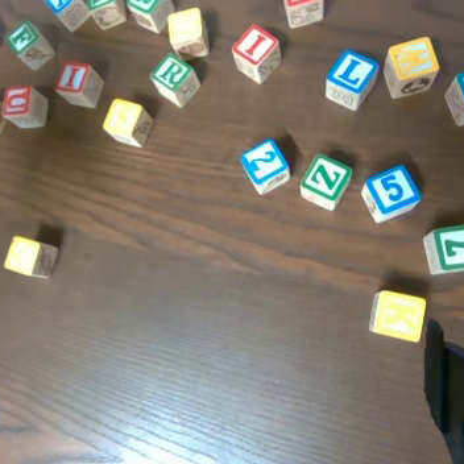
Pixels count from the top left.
planar end effector move to the yellow block at (413, 57):
16.5 cm to the right, 6.0 cm up
gripper advance to level with the blue-faced cube at (392, 197):
22.5 cm
the yellow cube at (398, 314) offset from the jaw tips along pointing direction:
17.8 cm
gripper advance to level with the yellow block at (413, 57):
28.3 cm
the blue-faced cube at (392, 197) L/R of the jaws:
right
the yellow cube at (398, 314) sideways correction:
14.0 cm to the right
